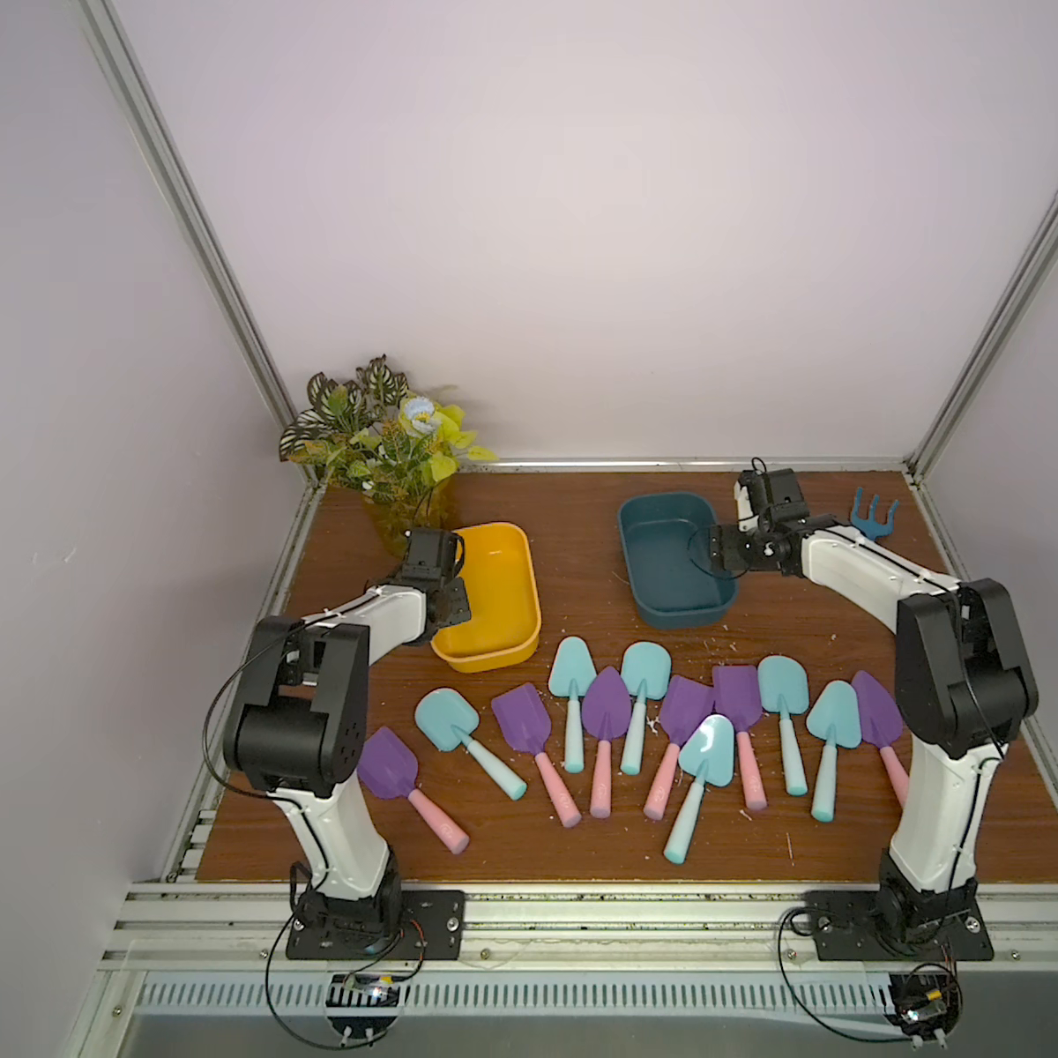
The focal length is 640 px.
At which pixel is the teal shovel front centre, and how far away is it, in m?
(711, 737), 0.883 m
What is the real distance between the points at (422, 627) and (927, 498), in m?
1.01
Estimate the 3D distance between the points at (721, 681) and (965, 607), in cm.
41.9
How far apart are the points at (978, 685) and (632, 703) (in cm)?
47.5
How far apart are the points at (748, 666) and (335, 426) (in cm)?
73.3
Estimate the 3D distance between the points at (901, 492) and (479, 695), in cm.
85.0
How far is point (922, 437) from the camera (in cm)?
120.8
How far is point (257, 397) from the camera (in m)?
1.10
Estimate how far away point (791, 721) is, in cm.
89.5
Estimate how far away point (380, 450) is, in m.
0.99
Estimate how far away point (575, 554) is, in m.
1.13
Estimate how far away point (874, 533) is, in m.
1.12
